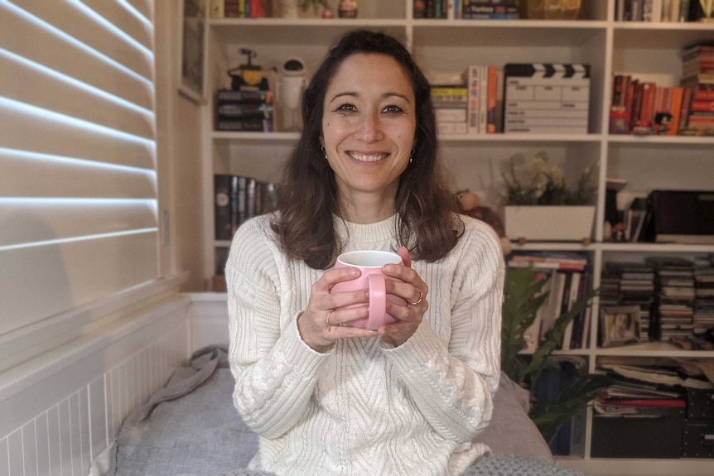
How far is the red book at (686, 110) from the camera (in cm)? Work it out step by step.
Opposite edges: (688, 87), (681, 133)
True span ~ 19.7 cm
Apparent span = sqrt((688 - 681)**2 + (133 - 87)**2) = 47 px
Focal length ~ 530 px
Depth = focal length * true span / apparent span = 530 * 19.7 / 47 = 222.1 cm
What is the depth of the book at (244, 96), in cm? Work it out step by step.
Opposite edges: (214, 96), (273, 96)
True span ~ 23.9 cm
Apparent span = 273 - 214 = 59 px
Depth = focal length * true span / apparent span = 530 * 23.9 / 59 = 214.7 cm
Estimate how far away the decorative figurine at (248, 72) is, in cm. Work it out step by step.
Opposite edges: (248, 48), (248, 89)
True span ~ 17.0 cm
Apparent span = 89 - 48 = 41 px
Depth = focal length * true span / apparent span = 530 * 17.0 / 41 = 219.8 cm
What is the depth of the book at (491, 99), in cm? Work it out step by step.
Opposite edges: (492, 66), (491, 133)
True span ~ 28.2 cm
Apparent span = sqrt((492 - 491)**2 + (133 - 66)**2) = 67 px
Depth = focal length * true span / apparent span = 530 * 28.2 / 67 = 223.1 cm
